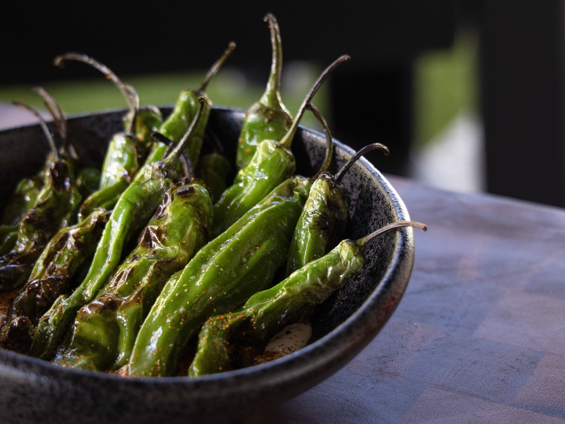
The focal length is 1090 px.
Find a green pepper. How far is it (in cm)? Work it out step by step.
Location: (114, 243)
Edges: (37, 357), (205, 108)
Size in pixels = √((205 - 37)² + (357 - 108)²) = 300 px
True size ≈ 10.0 cm
Distance = focal length × true size / size in pixels = 1090 × 10.0 / 300 = 36.3 cm
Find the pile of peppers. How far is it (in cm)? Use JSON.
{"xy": [168, 237], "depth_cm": 34.9}
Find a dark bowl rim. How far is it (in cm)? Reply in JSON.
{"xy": [54, 368], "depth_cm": 27.1}
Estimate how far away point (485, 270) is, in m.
0.409
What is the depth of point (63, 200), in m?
0.401
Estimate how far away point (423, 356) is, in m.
0.359
